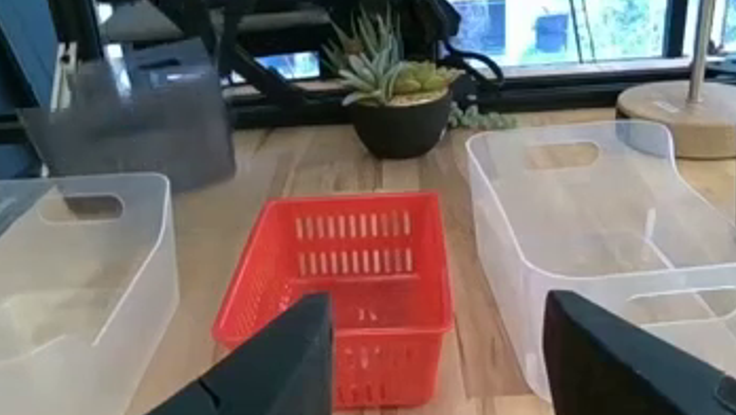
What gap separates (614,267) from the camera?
455 mm

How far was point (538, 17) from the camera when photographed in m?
3.169

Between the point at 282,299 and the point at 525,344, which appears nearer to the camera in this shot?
the point at 525,344

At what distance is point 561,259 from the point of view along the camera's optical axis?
1.545 feet

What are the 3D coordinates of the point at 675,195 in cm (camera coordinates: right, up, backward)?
(20.6, 0.8, -45.7)

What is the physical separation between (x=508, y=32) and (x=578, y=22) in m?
0.336

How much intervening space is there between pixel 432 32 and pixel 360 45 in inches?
3.48

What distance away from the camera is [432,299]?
15.55 inches

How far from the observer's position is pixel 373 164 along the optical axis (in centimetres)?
64.9

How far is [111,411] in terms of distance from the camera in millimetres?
351

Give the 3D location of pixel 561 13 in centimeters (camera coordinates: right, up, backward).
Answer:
(89.3, 89.2, -315.7)

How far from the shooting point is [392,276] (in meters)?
0.463

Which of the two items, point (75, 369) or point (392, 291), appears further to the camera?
point (392, 291)

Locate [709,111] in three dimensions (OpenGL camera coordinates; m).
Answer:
(0.317, 0.089, -0.631)

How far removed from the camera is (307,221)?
44.9 cm

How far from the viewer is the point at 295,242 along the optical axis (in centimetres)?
45.5

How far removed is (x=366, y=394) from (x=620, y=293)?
131 mm

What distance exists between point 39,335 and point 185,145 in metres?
0.224

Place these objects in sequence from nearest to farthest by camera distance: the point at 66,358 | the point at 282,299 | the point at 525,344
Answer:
1. the point at 66,358
2. the point at 525,344
3. the point at 282,299

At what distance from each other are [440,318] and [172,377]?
6.19 inches

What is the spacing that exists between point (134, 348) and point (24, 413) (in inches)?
3.13

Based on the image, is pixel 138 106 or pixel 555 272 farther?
pixel 138 106

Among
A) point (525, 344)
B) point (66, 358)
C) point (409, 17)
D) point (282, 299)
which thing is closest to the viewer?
point (66, 358)
